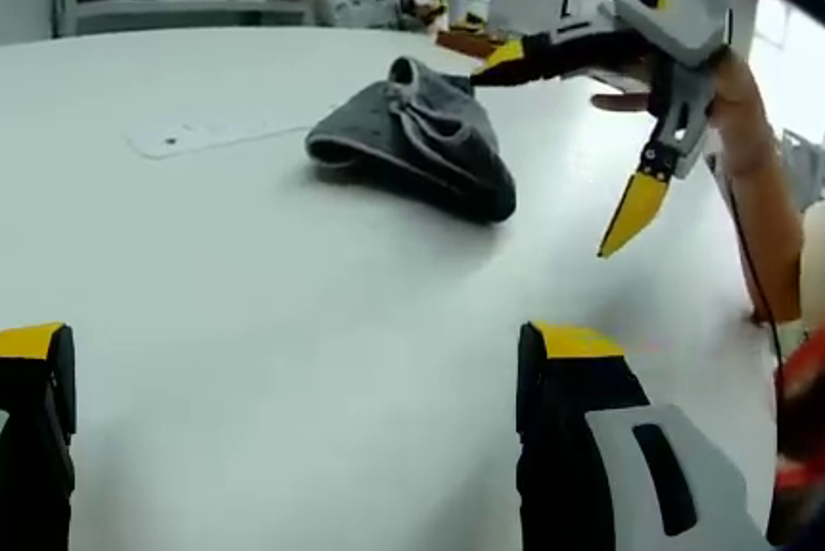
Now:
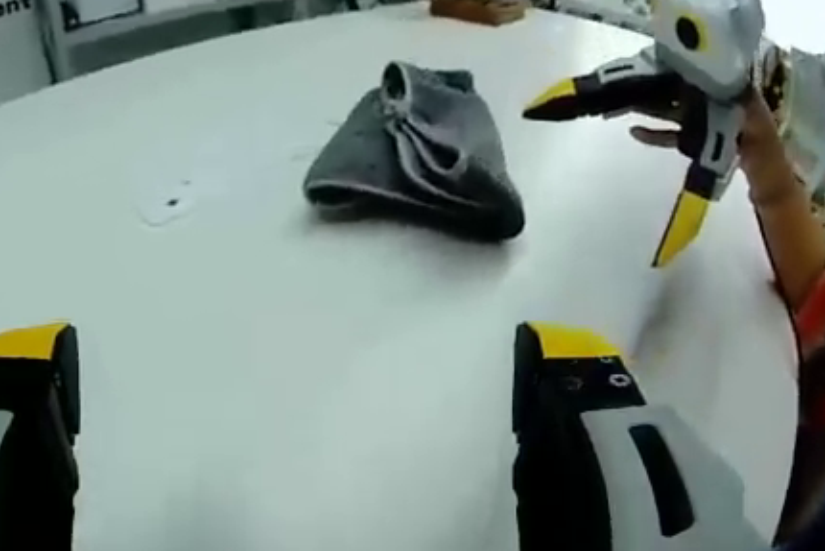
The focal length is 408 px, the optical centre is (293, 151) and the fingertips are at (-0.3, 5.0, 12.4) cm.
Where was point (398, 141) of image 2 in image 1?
[401, 116]
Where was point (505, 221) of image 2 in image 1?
[498, 201]
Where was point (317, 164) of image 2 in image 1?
[321, 124]
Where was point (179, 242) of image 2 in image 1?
[173, 180]
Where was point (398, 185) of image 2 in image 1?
[398, 151]
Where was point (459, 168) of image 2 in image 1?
[461, 135]
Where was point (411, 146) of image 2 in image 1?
[413, 121]
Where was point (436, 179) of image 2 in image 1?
[436, 145]
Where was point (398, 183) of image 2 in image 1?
[398, 149]
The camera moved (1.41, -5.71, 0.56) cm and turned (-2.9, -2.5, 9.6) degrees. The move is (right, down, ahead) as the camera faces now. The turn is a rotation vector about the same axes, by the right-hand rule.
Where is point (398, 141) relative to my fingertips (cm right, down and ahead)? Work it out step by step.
Match in image 1: (401, 116)
Lens distortion: small
Corrected for the turn = (401, 116) rotated by (2.9, 2.5, -9.6) degrees = (412, 75)
Parallax in y = 75 - 141 = -66 px
Pixels from centre = 75 - 151 = -76 px
Depth = (focal length · move down - pixels from centre · move ahead) / parallax = (408 · (-5.71) - (-76) · 0.56) / (-66) = (-2329.68 - (-42.56)) / (-66) = -2287.12 / (-66) = 34.7 cm
Right of the camera ≈ 9.1 cm
Down from the camera ≈ -0.9 cm
From the fingertips = (right, down, depth) - fingertips = (9.1, -0.9, 34.7) - (-0.3, 5.0, 12.4) = (9.4, -5.9, 22.3) cm
Would closing now pinch that exact spot? no
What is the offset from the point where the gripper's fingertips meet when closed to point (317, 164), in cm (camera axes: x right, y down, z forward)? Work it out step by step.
Match in image 1: (321, 124)
Lens distortion: small
Corrected for the turn = (321, 124) rotated by (2.9, 2.5, -9.6) degrees = (332, 97)
Parallax in y = 97 - 164 = -67 px
Pixels from centre = 97 - 151 = -54 px
Depth = (focal length · move down - pixels from centre · move ahead) / parallax = (408 · (-5.71) - (-54) · 0.56) / (-67) = (-2329.68 - (-30.24)) / (-67) = -2299.44 / (-67) = 34.3 cm
Right of the camera = (x - centre x) · depth / focal length = (317 - 293) · 34.3 / 408 = 2.0 cm
Down from the camera = (y - centre y) · depth / focal length = (164 - 151) · 34.3 / 408 = 1.1 cm
From the fingertips = (right, down, depth) - fingertips = (2.0, 1.1, 34.3) - (-0.3, 5.0, 12.4) = (2.3, -3.9, 21.9) cm
Would closing now pinch that exact spot? no
